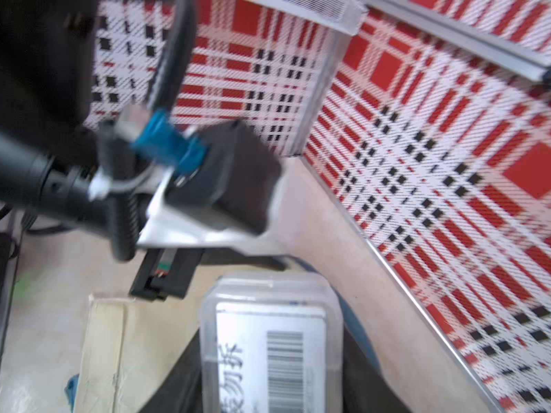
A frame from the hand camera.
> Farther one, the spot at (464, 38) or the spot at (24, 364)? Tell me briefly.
The spot at (464, 38).
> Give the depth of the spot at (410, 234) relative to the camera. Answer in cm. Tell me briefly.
60.4 cm, roughly.
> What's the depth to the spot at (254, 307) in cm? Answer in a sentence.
It's roughly 6.2 cm from the lens.
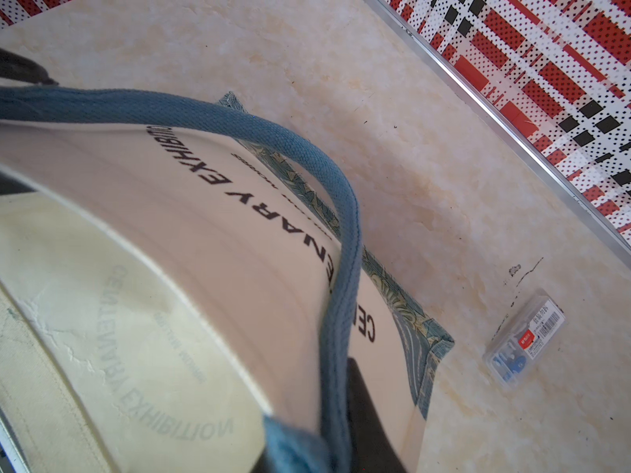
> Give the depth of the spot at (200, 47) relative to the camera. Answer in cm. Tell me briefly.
44.5 cm, roughly.
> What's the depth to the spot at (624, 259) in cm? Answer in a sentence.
It's roughly 41.0 cm from the lens.
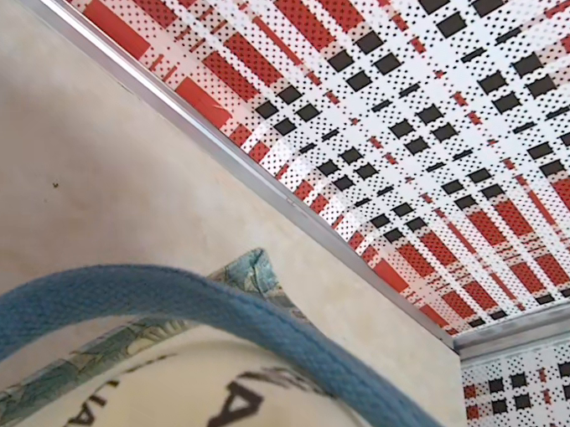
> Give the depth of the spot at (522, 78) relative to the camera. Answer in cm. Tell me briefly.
57.7 cm, roughly.
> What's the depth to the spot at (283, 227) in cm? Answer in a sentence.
It's roughly 63.4 cm from the lens.
